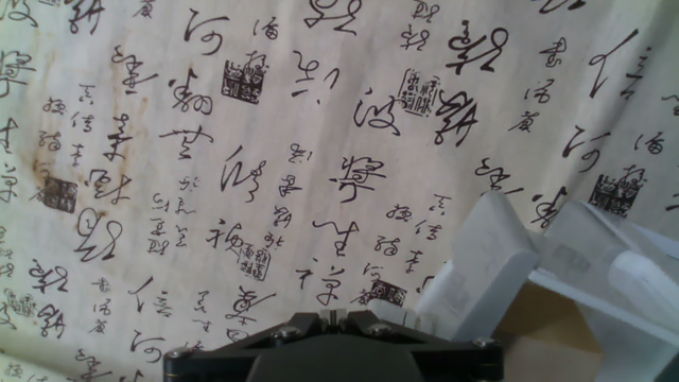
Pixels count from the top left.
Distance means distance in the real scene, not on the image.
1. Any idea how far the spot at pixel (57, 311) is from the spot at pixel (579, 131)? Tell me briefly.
roughly 49.3 cm
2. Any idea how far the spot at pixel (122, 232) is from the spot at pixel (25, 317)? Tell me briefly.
roughly 15.0 cm
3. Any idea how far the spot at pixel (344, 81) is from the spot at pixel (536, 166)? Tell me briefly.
roughly 16.0 cm
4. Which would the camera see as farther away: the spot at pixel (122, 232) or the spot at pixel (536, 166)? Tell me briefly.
the spot at pixel (122, 232)
